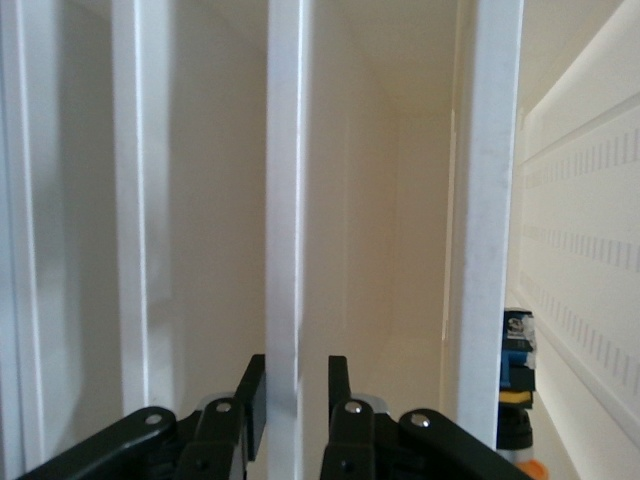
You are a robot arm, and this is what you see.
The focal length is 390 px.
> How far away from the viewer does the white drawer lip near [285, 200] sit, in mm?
133
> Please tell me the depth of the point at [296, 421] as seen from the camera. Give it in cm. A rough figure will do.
14
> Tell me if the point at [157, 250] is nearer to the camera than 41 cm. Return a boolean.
true
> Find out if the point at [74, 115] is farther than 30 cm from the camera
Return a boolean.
false
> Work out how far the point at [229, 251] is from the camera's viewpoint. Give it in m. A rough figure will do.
0.22
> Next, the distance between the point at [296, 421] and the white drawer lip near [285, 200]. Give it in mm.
80
